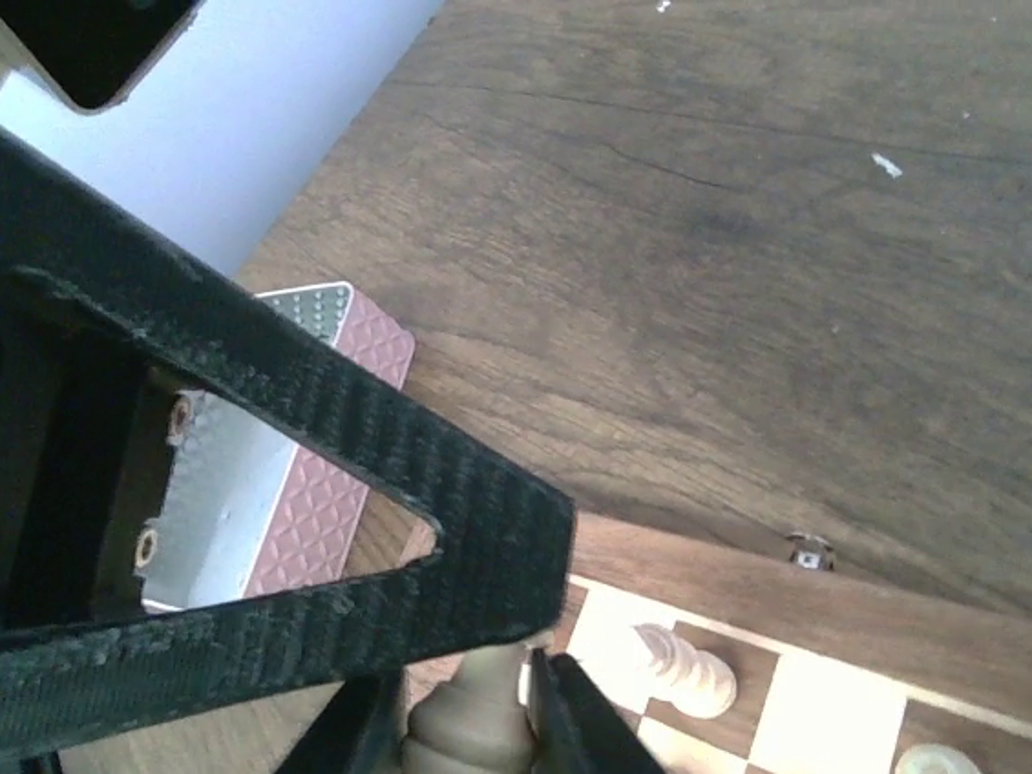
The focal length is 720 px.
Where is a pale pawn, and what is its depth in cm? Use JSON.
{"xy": [691, 679], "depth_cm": 17.3}
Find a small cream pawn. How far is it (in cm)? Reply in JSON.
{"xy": [468, 747], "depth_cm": 8.3}
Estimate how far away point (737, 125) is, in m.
0.318
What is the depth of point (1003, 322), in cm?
22.1
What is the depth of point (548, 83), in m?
0.415
